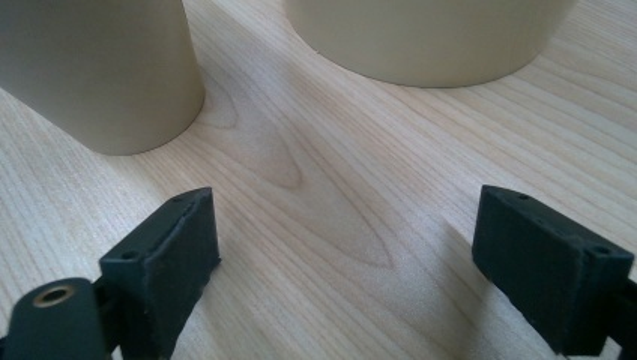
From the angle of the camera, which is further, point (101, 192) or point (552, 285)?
point (101, 192)

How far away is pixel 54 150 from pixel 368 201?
0.117 metres

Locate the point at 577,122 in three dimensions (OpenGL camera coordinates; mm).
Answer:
(102, 23, -127)

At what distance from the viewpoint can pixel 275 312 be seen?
0.306 ft

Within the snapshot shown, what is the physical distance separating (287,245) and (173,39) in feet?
0.240

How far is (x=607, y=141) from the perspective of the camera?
12.2 centimetres

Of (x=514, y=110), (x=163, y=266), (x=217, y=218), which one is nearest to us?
(x=163, y=266)

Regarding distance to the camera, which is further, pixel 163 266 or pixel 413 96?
pixel 413 96

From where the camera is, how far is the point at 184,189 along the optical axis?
113 mm

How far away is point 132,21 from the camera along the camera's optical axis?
8.3cm

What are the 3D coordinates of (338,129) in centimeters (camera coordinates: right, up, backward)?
(0.8, 1.9, -12.5)

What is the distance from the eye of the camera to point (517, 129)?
0.411 feet

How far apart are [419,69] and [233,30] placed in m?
0.088

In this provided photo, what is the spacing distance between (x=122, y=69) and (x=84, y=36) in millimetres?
13

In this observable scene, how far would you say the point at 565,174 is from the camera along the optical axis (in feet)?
0.379

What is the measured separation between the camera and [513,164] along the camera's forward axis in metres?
0.118

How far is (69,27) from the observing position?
0.074 metres
